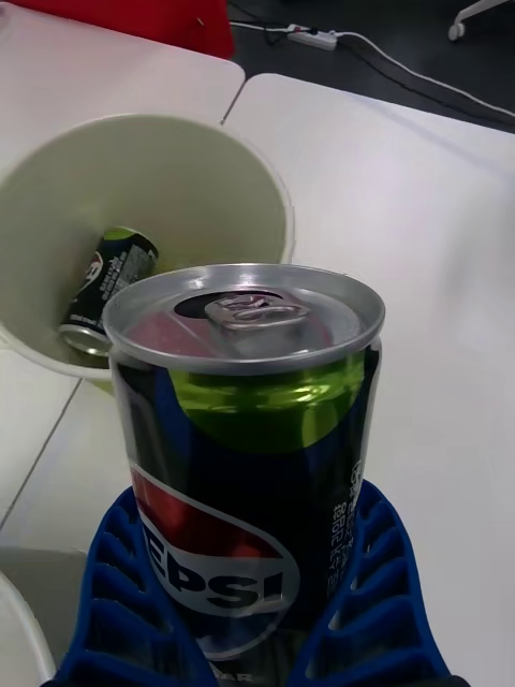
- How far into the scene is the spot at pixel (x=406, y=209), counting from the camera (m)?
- Approximately 0.555 m.
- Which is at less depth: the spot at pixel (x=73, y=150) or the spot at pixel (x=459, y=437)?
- The spot at pixel (x=73, y=150).
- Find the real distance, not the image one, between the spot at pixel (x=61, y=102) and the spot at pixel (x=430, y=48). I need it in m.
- Approximately 1.735 m.
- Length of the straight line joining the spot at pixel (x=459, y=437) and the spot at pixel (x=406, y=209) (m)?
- Approximately 0.299 m.
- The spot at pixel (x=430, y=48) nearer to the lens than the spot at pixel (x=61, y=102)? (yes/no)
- No.
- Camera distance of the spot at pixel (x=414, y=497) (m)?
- Approximately 0.418 m.
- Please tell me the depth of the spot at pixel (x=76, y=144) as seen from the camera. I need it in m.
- Approximately 0.301 m.
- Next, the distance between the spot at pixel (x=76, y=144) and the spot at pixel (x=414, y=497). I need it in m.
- Approximately 0.429 m.
